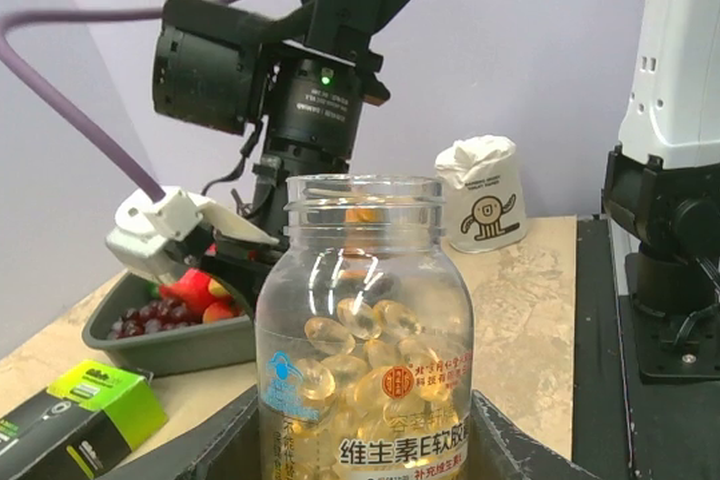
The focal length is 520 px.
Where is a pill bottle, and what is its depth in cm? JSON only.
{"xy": [364, 314], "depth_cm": 10.4}
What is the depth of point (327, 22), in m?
0.279
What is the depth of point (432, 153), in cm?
75.2
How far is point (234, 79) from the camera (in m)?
0.296
